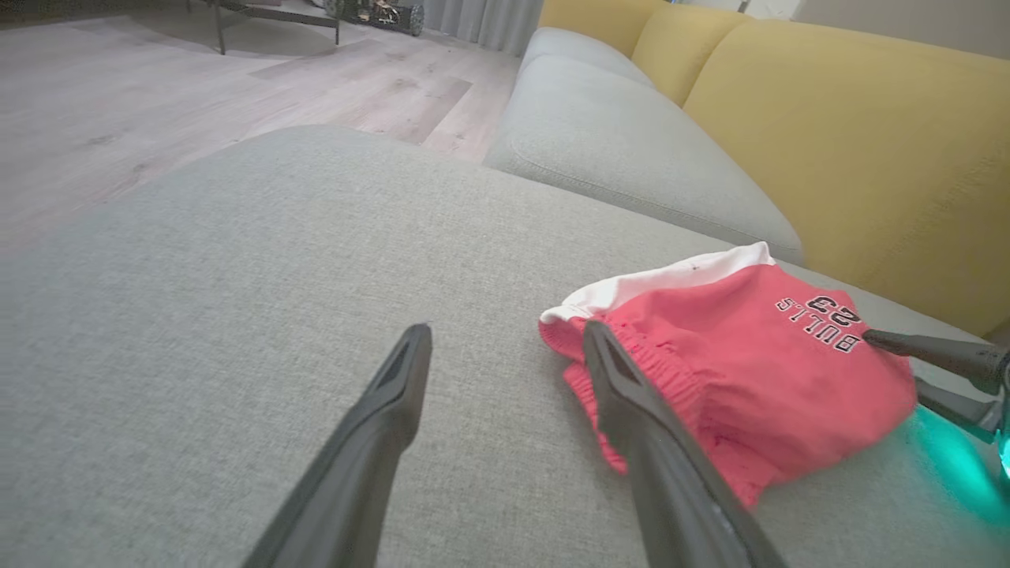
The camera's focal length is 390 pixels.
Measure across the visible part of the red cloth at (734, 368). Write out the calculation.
True span ≈ 14.2 cm
Edge pixels: (679, 263), (792, 479)
Span in pixels = √((792 - 679)² + (479 - 263)²) = 244 px
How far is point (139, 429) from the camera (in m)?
0.148
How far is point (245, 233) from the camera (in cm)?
24.0
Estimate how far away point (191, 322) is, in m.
0.185
